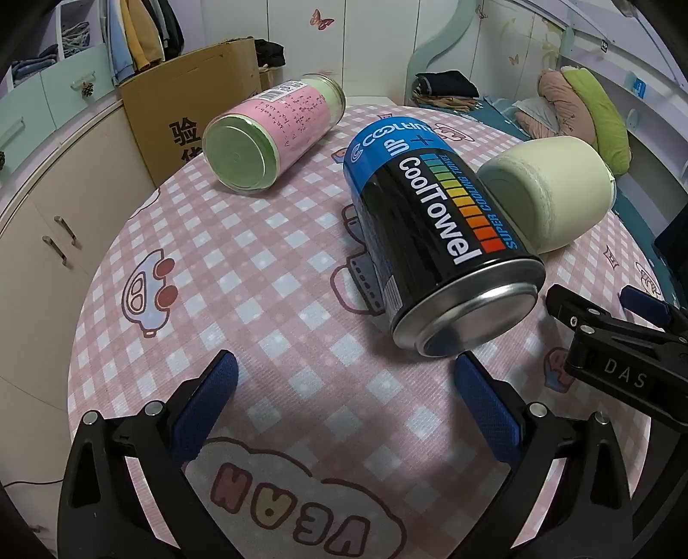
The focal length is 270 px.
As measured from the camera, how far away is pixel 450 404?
10.5 cm

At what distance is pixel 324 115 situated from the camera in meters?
0.18

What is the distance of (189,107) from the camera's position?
56.1 cm

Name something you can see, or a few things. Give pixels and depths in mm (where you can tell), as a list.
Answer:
- cardboard box (194,108)
- pink checked cloth (267,275): 146 mm

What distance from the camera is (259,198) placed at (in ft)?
0.60

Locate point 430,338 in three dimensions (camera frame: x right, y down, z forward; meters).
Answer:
(0.030, 0.016, 0.086)

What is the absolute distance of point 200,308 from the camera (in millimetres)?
134

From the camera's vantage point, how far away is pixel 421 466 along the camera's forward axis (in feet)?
0.30

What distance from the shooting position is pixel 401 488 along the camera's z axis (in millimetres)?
86

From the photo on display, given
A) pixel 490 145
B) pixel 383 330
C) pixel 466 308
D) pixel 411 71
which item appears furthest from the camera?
pixel 411 71

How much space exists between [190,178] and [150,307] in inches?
5.76

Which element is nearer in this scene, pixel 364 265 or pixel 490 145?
pixel 364 265

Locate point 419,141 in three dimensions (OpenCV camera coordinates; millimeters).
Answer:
(35, -68, 104)

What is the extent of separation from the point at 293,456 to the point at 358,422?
0.03 metres

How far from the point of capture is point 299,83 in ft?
0.56

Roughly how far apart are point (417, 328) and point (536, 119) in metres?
1.91

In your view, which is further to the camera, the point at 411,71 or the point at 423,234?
the point at 411,71

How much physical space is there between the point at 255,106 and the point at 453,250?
160 millimetres
